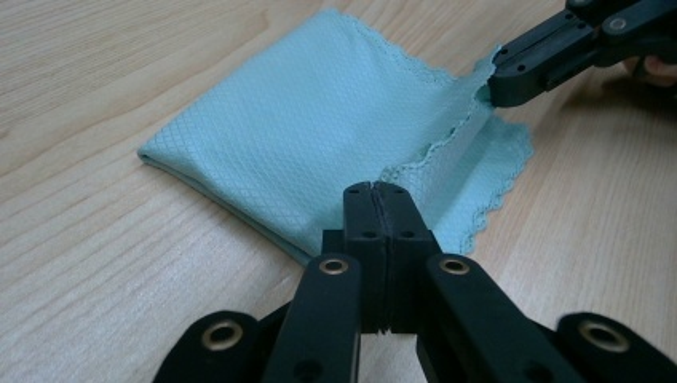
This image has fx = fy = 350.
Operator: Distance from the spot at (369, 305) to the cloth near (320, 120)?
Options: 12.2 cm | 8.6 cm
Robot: 8.6 cm
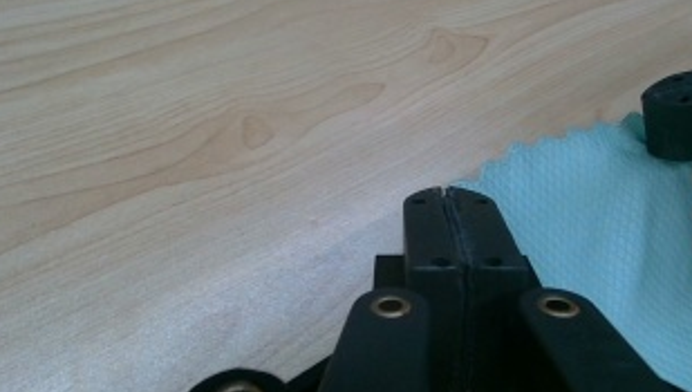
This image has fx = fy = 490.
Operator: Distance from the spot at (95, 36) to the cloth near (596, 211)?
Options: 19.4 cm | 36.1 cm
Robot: 19.4 cm
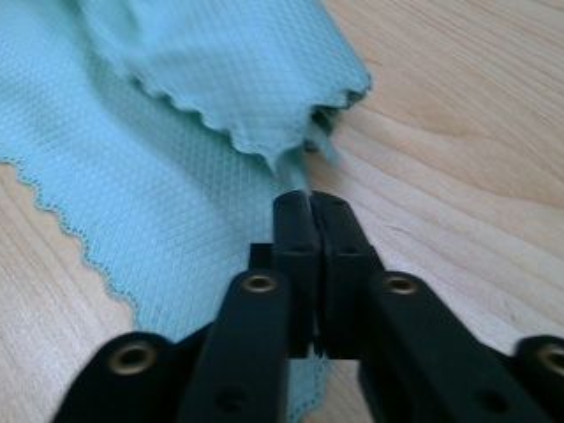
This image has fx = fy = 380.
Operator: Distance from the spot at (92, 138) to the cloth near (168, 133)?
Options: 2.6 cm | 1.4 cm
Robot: 2.6 cm
